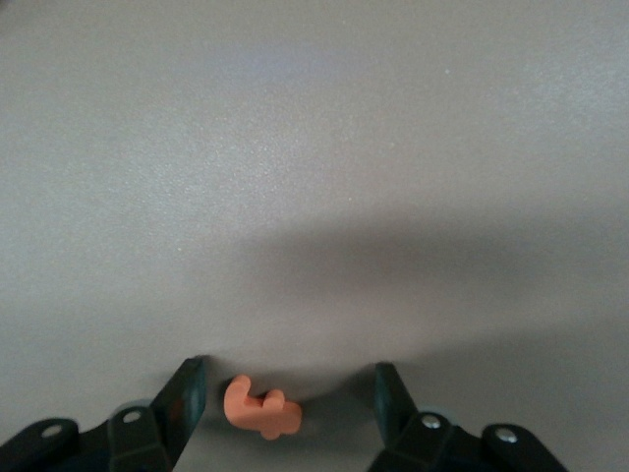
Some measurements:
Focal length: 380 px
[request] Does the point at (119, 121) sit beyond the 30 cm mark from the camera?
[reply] no
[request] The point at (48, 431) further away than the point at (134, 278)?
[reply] no
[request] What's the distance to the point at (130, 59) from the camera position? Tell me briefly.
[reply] 15 cm or so.
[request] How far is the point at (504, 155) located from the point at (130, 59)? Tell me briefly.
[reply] About 15 cm apart.
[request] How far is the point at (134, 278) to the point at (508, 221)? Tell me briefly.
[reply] About 15 cm.
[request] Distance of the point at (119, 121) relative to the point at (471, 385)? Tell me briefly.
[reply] approx 17 cm
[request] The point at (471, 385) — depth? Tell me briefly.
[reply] Roughly 15 cm.
